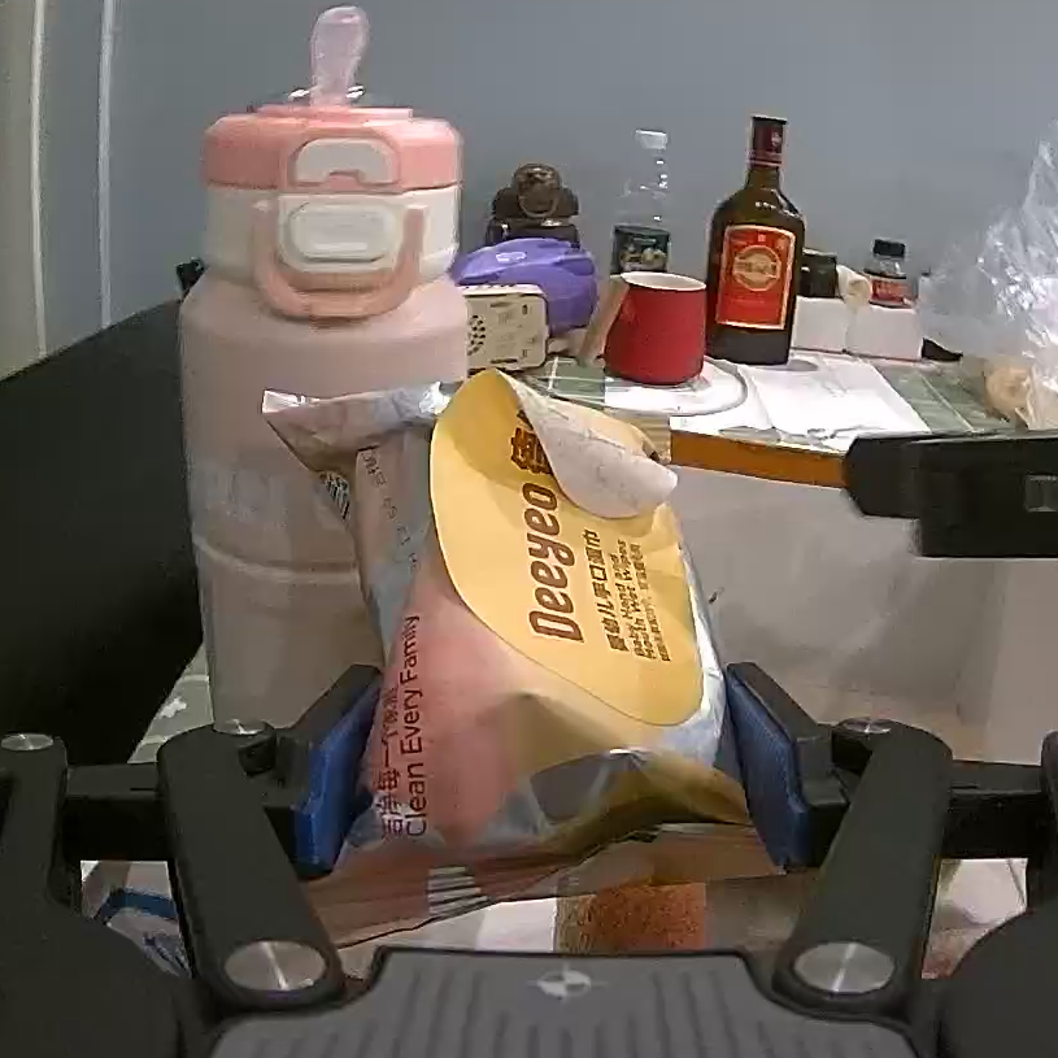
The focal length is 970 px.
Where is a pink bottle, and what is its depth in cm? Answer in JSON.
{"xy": [331, 205], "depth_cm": 20.5}
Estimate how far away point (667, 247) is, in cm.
101.7
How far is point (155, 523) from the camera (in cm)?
43.6
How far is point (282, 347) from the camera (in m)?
0.220
